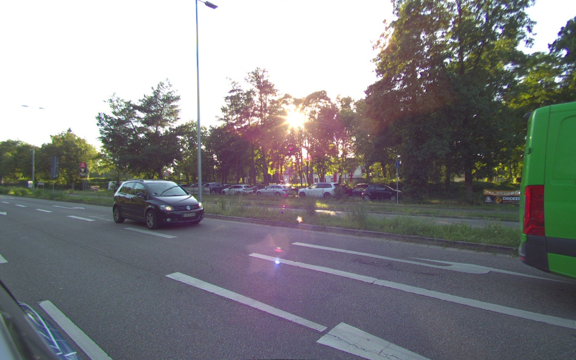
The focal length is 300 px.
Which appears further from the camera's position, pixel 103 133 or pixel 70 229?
pixel 103 133

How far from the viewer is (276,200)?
92.5 feet

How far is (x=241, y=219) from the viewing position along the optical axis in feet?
36.2

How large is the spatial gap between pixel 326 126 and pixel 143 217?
37005 mm

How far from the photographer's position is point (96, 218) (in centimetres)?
1277

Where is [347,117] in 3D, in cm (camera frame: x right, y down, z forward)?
(1001, -934, 4673)

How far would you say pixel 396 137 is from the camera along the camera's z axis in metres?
28.0

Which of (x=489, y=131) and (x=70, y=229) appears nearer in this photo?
(x=70, y=229)

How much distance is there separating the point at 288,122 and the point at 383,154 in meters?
23.2

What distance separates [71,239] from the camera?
26.3ft

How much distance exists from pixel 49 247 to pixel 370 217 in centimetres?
826

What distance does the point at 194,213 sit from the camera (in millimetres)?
9819

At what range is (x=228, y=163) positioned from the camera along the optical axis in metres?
54.7

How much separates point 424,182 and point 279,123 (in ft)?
85.0

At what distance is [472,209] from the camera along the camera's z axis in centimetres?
1907

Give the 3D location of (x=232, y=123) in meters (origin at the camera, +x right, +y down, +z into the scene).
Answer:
(-9.16, -9.61, 53.15)

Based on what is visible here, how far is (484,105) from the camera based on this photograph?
1804 centimetres

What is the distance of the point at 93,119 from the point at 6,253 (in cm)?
3528

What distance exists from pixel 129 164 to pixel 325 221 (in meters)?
33.6

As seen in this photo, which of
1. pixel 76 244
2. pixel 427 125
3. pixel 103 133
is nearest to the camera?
pixel 76 244

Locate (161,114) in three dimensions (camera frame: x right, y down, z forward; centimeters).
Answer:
(-1547, -790, 3795)

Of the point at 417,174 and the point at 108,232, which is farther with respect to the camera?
the point at 417,174

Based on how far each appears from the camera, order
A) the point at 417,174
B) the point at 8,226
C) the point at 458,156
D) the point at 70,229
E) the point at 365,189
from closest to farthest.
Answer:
1. the point at 70,229
2. the point at 8,226
3. the point at 458,156
4. the point at 417,174
5. the point at 365,189
